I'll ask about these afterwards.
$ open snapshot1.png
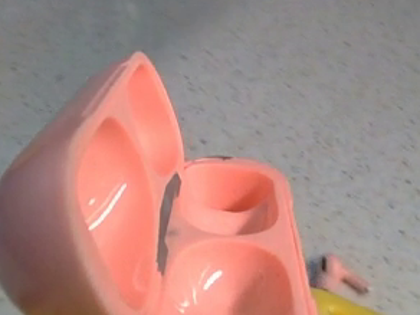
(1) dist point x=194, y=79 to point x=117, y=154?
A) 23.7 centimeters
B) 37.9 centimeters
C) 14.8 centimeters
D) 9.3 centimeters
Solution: B
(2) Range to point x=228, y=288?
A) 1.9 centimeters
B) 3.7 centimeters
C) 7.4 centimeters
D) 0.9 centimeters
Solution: C
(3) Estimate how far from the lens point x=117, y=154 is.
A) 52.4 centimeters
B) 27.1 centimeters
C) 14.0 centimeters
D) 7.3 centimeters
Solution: D
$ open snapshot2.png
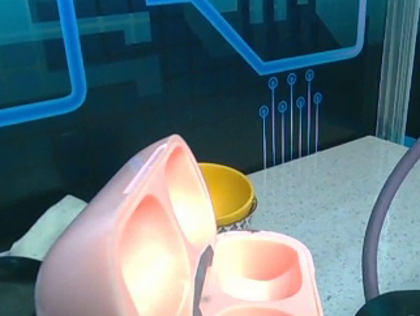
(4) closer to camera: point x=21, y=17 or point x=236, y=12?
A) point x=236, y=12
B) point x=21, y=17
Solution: B
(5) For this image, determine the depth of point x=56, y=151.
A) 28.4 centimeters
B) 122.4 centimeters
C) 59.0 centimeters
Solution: C
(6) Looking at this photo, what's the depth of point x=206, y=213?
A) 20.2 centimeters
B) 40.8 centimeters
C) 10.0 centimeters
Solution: C
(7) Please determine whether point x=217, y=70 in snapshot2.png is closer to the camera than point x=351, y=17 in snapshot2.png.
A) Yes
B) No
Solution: A
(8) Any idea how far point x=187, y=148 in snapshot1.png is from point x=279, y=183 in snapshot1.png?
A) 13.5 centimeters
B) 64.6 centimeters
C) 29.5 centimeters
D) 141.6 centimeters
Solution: C
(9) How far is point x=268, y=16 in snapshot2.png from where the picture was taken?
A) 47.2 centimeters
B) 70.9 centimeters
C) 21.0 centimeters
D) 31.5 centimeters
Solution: B
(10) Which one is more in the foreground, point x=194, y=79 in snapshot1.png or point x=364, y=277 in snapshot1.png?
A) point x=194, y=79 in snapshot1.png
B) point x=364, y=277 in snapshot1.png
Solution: B
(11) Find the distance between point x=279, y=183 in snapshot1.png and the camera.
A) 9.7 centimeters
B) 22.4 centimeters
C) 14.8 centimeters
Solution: A
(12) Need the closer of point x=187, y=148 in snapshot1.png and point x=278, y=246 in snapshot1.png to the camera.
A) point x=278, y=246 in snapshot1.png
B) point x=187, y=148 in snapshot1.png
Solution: A
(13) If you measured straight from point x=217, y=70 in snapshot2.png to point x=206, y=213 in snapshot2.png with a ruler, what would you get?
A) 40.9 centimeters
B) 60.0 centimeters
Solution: B
